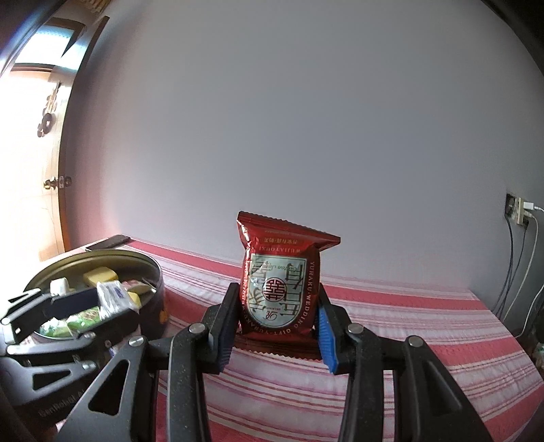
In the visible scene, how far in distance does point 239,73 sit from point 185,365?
0.56 m

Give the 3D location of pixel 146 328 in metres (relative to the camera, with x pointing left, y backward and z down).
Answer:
(0.140, -0.179, 0.104)

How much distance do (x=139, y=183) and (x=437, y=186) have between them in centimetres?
81.6

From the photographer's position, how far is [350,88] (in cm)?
35.7

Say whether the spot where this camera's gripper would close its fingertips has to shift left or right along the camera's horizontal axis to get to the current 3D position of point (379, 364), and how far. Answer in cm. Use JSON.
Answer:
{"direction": "right", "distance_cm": 3.4}

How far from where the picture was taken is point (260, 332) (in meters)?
0.09

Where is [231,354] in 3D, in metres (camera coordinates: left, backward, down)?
(0.052, -0.218, 0.146)

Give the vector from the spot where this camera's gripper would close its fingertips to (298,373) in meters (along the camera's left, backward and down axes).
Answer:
(-0.026, -0.069, 0.123)

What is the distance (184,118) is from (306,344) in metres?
0.58

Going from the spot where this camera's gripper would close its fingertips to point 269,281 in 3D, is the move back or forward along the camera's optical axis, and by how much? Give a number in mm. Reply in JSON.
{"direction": "back", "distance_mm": 38}

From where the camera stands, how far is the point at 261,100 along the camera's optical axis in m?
0.41

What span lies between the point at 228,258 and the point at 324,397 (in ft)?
1.33

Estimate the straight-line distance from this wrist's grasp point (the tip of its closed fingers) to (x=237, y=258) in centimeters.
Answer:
39.7

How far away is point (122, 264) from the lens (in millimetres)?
318

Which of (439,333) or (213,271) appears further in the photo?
(213,271)

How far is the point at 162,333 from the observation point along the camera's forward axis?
0.703ft

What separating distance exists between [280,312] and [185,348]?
0.04 meters

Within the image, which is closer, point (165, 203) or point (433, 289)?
point (433, 289)

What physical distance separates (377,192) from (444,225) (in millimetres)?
201

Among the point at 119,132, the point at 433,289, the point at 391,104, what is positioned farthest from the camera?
the point at 119,132

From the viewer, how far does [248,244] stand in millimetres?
99

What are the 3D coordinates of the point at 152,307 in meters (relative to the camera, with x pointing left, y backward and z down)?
(0.137, -0.196, 0.083)

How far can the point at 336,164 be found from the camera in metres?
0.41

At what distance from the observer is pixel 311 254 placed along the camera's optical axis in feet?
0.31

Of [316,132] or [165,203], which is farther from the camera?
[165,203]

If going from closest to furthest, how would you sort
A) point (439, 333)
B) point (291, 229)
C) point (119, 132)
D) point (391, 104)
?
point (291, 229) → point (439, 333) → point (391, 104) → point (119, 132)

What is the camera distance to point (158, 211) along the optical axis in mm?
543
